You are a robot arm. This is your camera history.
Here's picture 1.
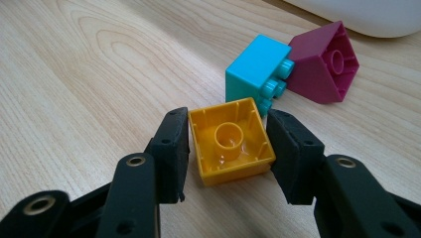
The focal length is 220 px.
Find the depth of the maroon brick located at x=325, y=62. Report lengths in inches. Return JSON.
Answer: {"estimate_in": 4.5}
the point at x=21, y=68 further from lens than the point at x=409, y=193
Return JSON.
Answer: {"estimate": true}
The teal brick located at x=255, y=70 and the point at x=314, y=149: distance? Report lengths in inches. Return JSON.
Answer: {"estimate_in": 1.9}
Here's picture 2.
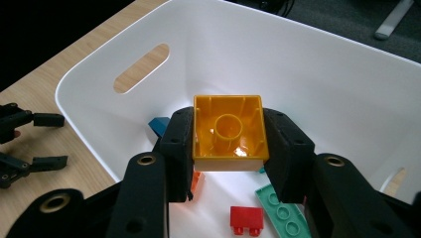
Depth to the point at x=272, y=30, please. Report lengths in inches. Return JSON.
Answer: {"estimate_in": 7.9}
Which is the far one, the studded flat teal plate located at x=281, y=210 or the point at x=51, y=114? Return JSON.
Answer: {"estimate": "point at x=51, y=114"}
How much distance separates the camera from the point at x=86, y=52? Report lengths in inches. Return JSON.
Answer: {"estimate_in": 18.3}
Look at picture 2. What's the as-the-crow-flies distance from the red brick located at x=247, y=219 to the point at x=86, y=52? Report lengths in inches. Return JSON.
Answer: {"estimate_in": 18.3}
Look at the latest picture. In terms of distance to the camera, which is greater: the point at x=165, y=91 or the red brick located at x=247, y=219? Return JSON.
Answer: {"estimate": "point at x=165, y=91"}
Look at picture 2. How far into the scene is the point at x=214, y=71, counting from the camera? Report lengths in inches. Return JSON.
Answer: {"estimate_in": 12.1}
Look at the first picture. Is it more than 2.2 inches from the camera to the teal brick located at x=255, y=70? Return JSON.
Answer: {"estimate": true}
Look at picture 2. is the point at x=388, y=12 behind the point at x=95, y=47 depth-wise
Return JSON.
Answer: {"estimate": true}
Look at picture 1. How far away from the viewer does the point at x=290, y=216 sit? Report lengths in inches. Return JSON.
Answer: {"estimate_in": 3.8}
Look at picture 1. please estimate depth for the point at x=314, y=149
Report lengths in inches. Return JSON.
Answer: {"estimate_in": 2.7}
